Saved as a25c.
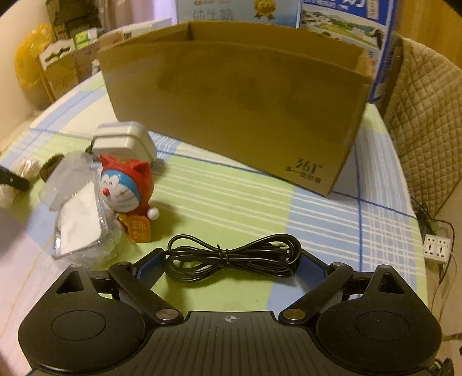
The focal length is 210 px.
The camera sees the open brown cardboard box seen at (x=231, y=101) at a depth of 18.1 cm.
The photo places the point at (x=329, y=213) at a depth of 19.7 cm.
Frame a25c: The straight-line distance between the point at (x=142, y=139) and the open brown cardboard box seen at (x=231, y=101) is 9.4 cm.
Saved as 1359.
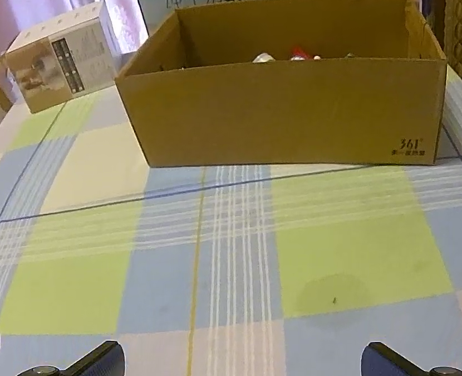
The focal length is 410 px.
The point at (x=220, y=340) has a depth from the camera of 31.8 cm.
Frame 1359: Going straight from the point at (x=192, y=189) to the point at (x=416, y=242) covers 24.5 cm.
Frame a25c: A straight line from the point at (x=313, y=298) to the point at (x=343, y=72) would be 13.9 cm long.
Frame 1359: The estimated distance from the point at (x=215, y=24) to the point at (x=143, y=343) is 44.7 cm.
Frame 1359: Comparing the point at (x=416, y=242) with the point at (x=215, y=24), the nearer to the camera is the point at (x=416, y=242).
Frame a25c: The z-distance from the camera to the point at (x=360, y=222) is 18.9 cm.
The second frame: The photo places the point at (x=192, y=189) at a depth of 46.7 cm.
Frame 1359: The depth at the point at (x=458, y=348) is 26.7 cm.
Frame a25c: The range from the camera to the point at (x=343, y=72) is 11.4 cm.
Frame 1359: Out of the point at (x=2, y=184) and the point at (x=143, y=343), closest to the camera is the point at (x=143, y=343).
